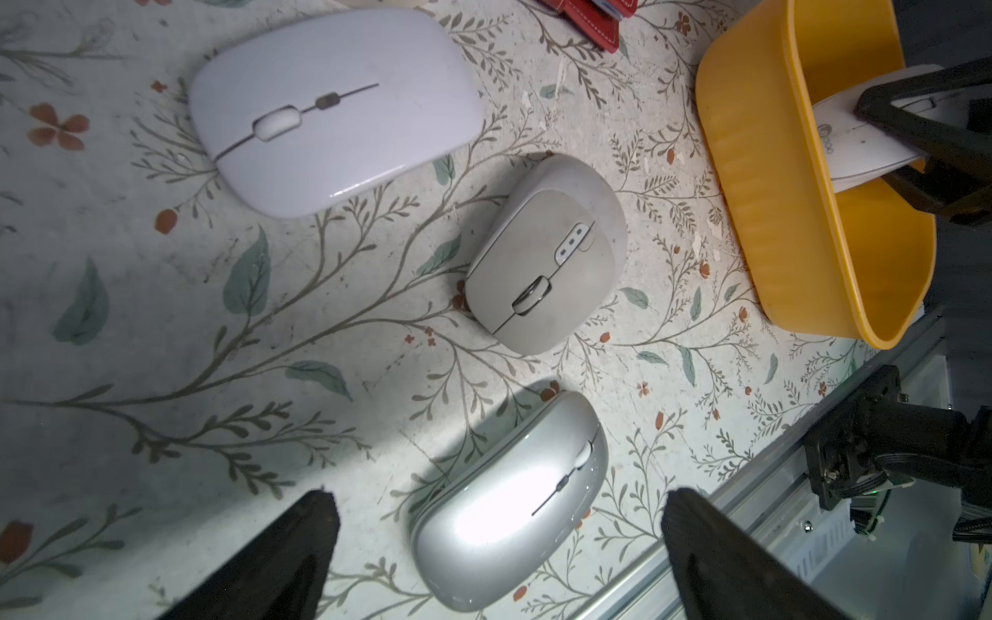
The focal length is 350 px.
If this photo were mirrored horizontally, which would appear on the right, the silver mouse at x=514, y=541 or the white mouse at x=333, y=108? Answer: The white mouse.
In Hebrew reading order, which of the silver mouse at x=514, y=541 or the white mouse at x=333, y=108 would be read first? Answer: The silver mouse.
